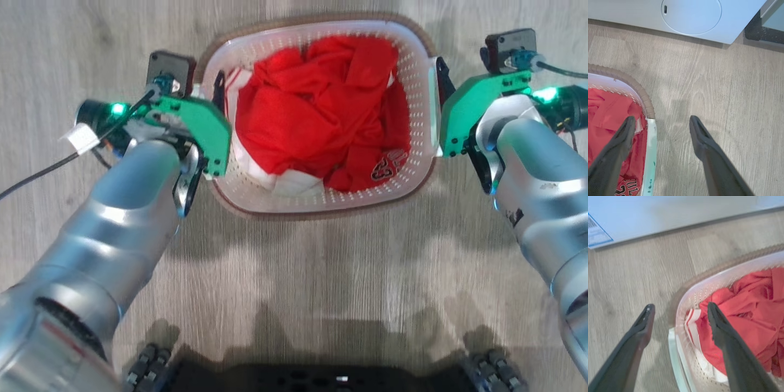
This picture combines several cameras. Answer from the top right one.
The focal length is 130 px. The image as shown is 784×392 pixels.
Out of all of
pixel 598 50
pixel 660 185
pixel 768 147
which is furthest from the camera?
pixel 768 147

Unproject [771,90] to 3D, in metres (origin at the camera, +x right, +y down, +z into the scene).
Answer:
(0.207, -0.019, 0.369)

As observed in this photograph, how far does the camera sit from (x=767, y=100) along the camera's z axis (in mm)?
362

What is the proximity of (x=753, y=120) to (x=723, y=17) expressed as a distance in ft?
0.770

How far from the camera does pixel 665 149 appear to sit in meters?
0.293

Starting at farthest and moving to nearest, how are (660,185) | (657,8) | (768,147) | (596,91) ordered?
(768,147) → (660,185) → (657,8) → (596,91)

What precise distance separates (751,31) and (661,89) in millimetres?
236

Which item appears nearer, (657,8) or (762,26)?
(657,8)

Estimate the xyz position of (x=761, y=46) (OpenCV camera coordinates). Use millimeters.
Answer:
(196, -136, 387)

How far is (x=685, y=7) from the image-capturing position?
0.234 m

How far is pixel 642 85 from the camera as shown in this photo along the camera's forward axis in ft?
1.014

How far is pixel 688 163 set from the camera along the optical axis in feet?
0.976

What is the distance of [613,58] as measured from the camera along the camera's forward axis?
307 millimetres

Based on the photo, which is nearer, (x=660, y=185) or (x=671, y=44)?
(x=660, y=185)

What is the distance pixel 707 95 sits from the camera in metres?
0.335

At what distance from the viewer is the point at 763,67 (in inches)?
14.84

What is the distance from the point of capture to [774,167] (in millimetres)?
332

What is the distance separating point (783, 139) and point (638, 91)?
355 millimetres

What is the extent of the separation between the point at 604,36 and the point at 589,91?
191 mm

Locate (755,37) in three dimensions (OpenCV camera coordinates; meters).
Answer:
(0.157, -0.137, 0.333)

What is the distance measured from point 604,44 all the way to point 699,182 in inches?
15.64

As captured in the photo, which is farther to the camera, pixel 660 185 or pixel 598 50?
pixel 598 50

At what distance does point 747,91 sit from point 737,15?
179 millimetres
